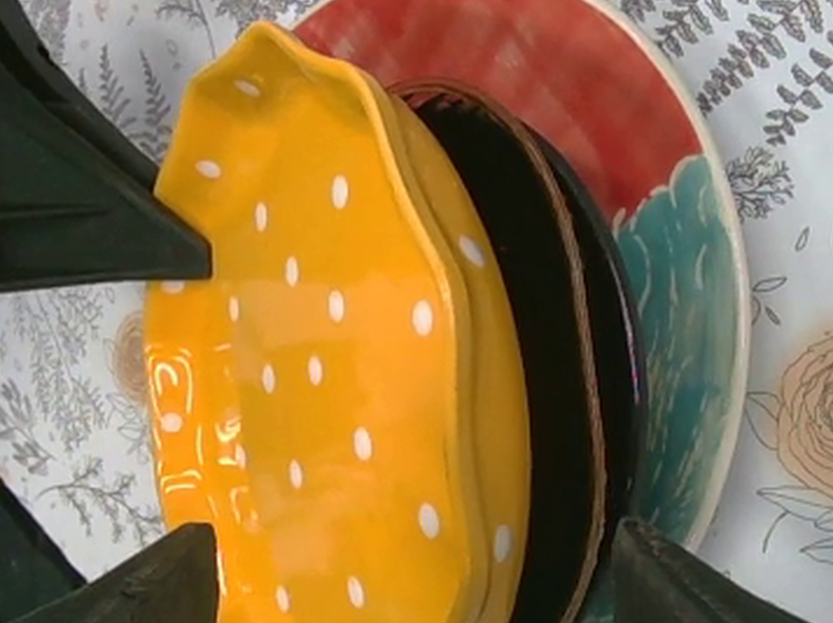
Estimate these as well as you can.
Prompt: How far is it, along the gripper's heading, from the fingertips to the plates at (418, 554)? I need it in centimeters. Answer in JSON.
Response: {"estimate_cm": 3.2}

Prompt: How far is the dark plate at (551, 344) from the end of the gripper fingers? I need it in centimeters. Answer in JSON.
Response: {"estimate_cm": 7.1}

